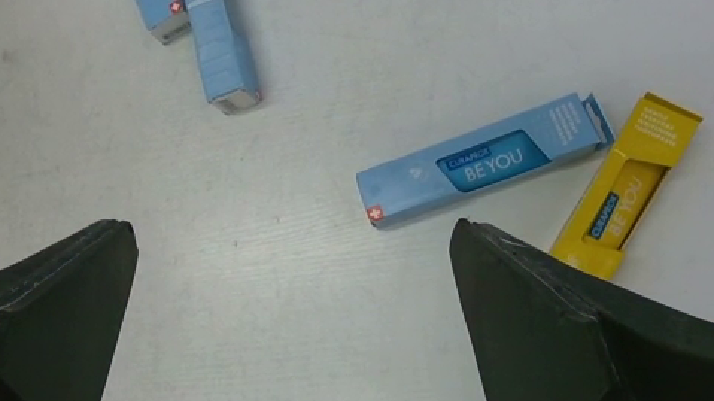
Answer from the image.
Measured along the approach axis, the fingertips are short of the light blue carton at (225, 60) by 26 cm.
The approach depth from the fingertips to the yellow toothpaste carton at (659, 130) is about 16 cm.
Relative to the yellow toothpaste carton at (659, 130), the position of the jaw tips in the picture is lower.
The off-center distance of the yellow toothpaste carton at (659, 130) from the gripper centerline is 23 cm right.
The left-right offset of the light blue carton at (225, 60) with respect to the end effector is 5 cm left.
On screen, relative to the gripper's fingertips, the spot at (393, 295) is lower.
